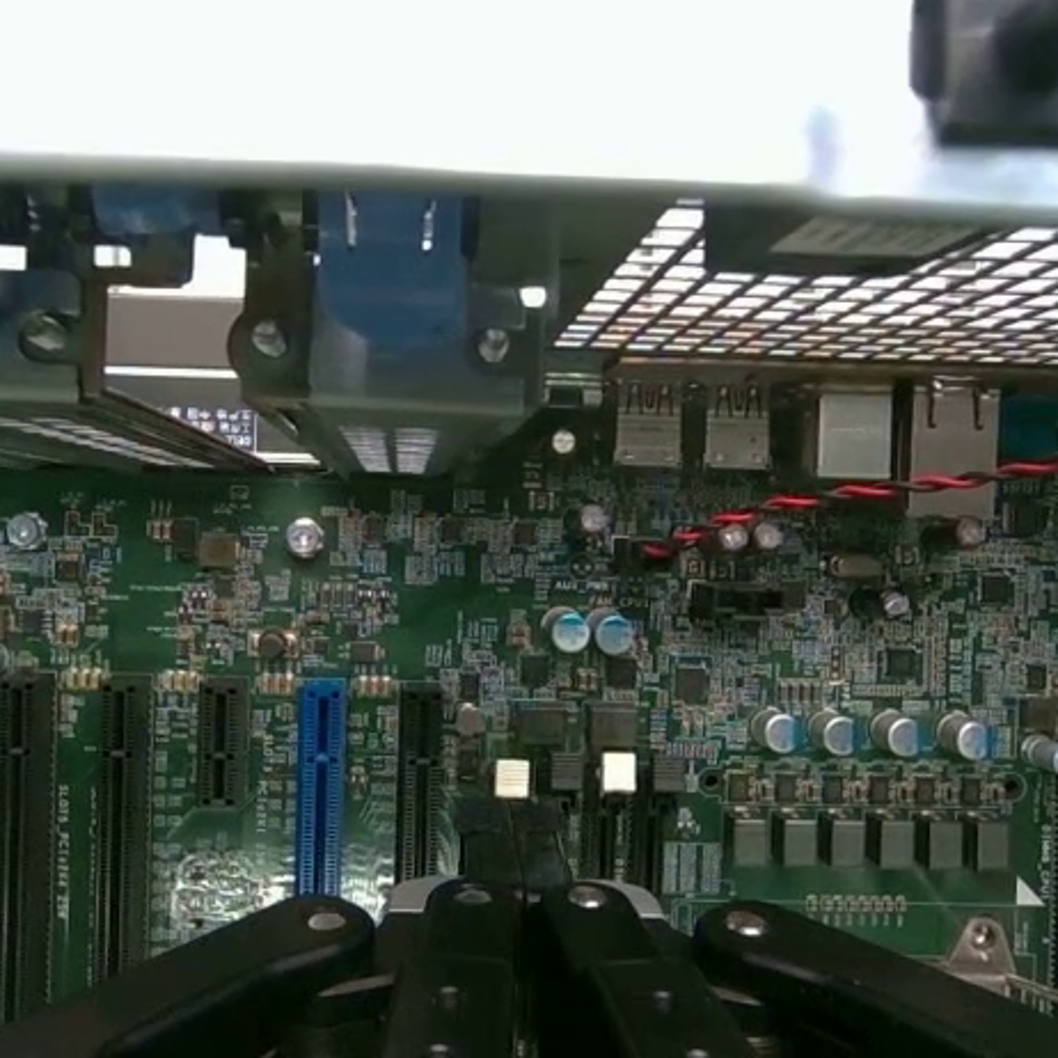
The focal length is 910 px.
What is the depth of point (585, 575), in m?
0.19
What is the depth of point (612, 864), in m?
0.19
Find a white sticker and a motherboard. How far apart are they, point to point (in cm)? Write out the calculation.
White sticker: pixel (846, 243), depth ≈ 5.9 cm
Motherboard: pixel (239, 692), depth ≈ 18.2 cm
Difference across the image ≈ 8.4 cm
Depth difference = 18.2 - 5.9 = 12.3 cm
Distance = sqrt(difference across the image^2 + depth difference^2) = sqrt(8.4^2 + 12.3^2) = 14.9 cm
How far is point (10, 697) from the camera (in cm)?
17.8
